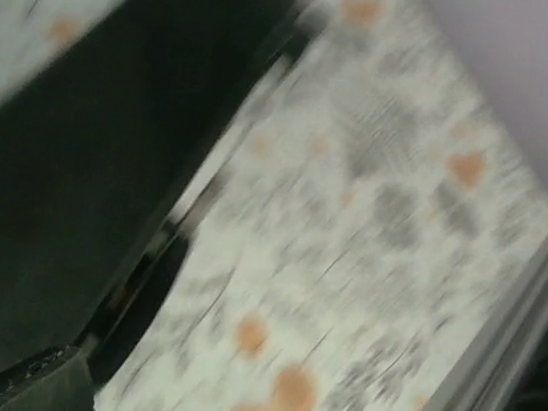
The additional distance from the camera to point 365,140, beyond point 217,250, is 13.8 cm.
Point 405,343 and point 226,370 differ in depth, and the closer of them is point 226,370.
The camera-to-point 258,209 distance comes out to 36.9 cm.
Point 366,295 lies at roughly 39.1 cm from the camera.
